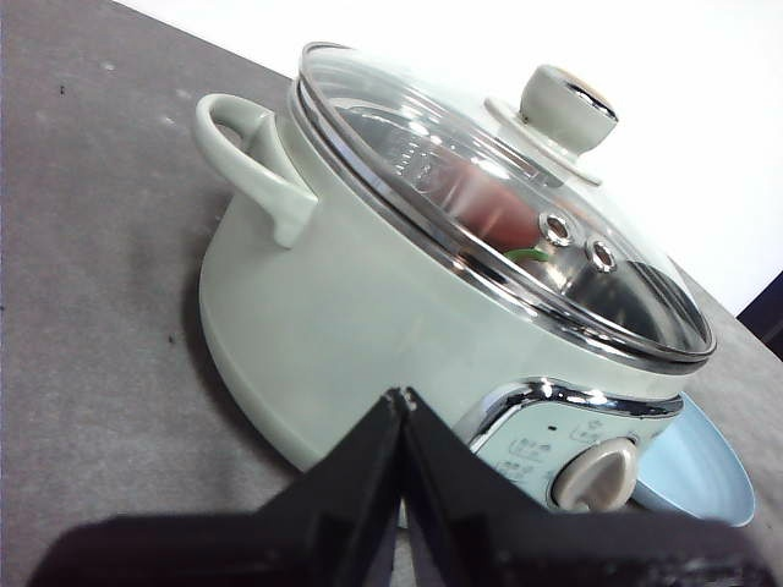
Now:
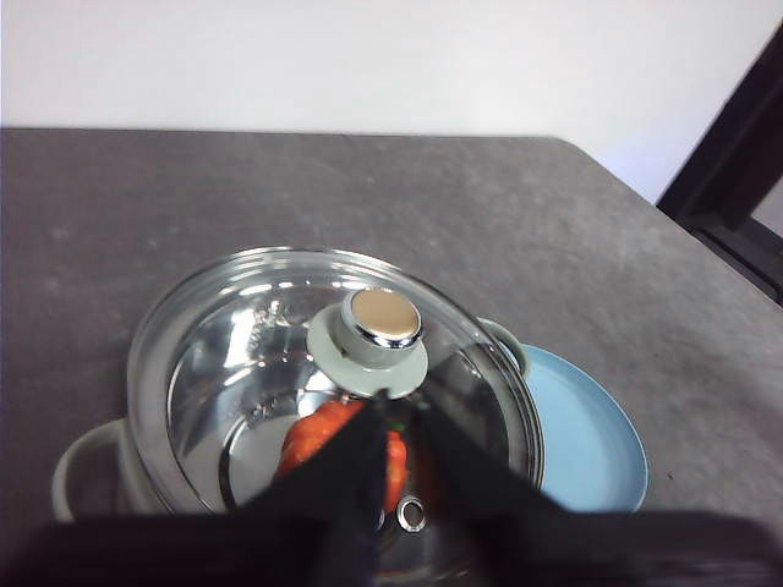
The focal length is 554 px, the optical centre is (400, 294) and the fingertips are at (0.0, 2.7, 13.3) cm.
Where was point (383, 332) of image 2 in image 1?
[586, 93]
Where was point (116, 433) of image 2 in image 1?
[263, 118]
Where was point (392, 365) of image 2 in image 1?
[583, 144]
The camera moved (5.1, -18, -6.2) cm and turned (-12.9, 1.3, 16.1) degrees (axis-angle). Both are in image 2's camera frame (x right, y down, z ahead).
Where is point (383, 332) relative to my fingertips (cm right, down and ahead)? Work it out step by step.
In image 1: (586, 93)
Lens distortion: small
With the camera's turn undone = (586, 93) rotated by (12.9, -1.3, -16.1) degrees = (506, -110)
Parallax in y = -110 - 332 = -442 px
Pixels from centre = -110 - 294 = -404 px
Depth = (focal length * move down - pixels from centre * move ahead) / parallax = (554 * (-18) - (-404) * (-6.2)) / (-442) = (-9972 - 2504.8) / (-442) = -12476.8 / (-442) = 28.2 cm
Right of the camera = (x - centre x) * depth / focal length = (383 - 400) * 28.2 / 554 = -0.9 cm
Down from the camera = (y - centre y) * depth / focal length = (332 - 294) * 28.2 / 554 = 1.9 cm
Offset = (right, down, depth) - fingertips = (-0.9, 1.9, 28.2) - (0.0, 2.7, 13.3) = (-0.9, -0.8, 14.9) cm
Between the fingers? no
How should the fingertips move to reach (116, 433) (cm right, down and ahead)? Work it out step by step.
In image 1: (263, 118)
Lens distortion: small
With the camera's turn undone = (263, 118) rotated by (12.9, -1.3, -16.1) degrees = (169, 21)
Parallax in y = 21 - 433 = -412 px
Pixels from centre = 21 - 294 = -273 px
Depth = (focal length * move down - pixels from centre * move ahead) / parallax = (554 * (-18) - (-273) * (-6.2)) / (-412) = (-9972 - 1692.6) / (-412) = -11664.6 / (-412) = 28.3 cm
Right of the camera ≈ -14.3 cm
Down from the camera ≈ 7.1 cm
Offset = (right, down, depth) - fingertips = (-14.3, 7.1, 28.3) - (0.0, 2.7, 13.3) = (-14.3, 4.4, 15.0) cm
Between the fingers? no
